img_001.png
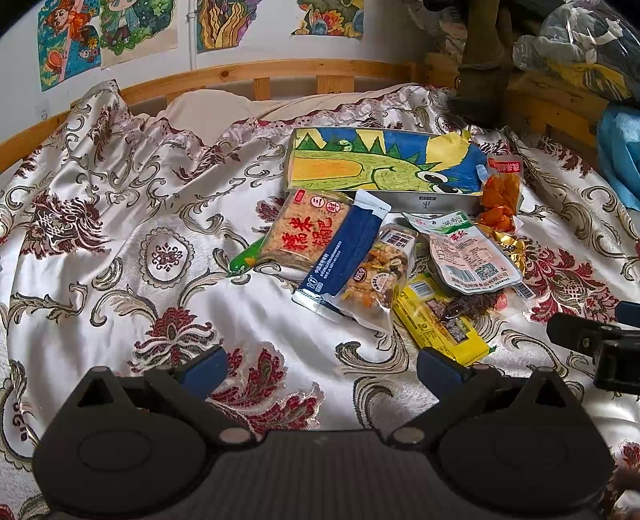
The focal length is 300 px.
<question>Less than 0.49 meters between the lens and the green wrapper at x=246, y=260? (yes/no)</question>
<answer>Yes</answer>
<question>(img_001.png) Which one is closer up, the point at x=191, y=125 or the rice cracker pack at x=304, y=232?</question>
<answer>The rice cracker pack at x=304, y=232</answer>
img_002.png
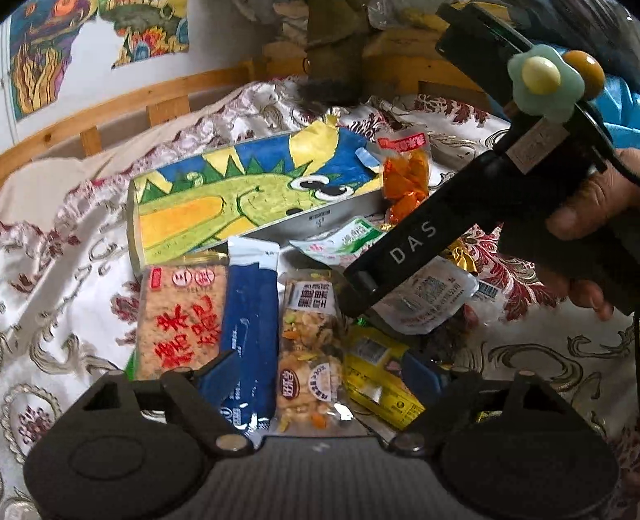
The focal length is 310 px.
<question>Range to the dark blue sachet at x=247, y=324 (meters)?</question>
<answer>0.196 meters</answer>
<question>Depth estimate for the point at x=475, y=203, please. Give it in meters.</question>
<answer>0.109 meters</answer>
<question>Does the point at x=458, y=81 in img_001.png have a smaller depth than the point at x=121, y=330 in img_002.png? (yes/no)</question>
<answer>No</answer>
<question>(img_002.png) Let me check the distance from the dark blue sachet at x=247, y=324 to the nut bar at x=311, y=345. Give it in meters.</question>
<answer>0.049 meters</answer>
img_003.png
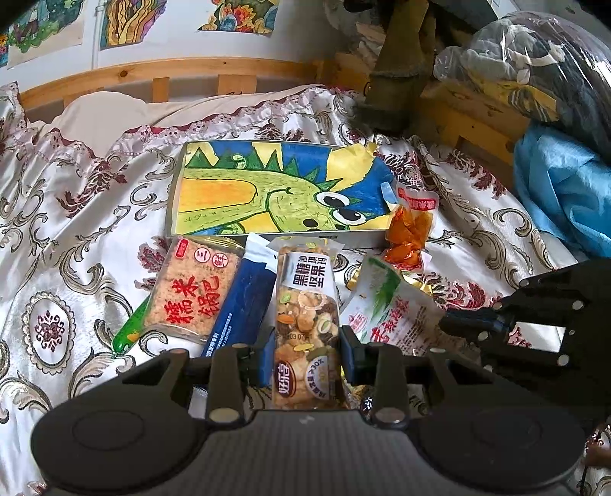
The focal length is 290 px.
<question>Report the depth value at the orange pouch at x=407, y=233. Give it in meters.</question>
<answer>0.337 meters</answer>
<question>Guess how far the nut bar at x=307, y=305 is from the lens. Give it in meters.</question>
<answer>0.161 meters</answer>
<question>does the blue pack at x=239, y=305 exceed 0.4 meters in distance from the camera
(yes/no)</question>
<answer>No</answer>
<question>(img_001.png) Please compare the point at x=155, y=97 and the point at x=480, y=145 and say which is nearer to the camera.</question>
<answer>The point at x=480, y=145</answer>
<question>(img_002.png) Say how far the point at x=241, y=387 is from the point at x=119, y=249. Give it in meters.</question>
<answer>0.284 meters</answer>
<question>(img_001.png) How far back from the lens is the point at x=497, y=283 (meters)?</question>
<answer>0.251 meters</answer>
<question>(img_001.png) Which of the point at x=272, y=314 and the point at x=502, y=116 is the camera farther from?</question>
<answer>The point at x=502, y=116</answer>
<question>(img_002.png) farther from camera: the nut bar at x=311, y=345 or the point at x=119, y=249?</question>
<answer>The point at x=119, y=249</answer>
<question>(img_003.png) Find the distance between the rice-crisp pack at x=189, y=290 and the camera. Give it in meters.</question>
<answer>0.245 meters</answer>
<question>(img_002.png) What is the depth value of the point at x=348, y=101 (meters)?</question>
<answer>0.594 meters</answer>
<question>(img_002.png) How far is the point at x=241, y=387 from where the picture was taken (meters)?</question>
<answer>0.165 meters</answer>
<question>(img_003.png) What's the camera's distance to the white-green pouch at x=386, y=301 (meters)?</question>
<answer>0.246 meters</answer>
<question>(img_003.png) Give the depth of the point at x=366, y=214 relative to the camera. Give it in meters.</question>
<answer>0.432 meters</answer>
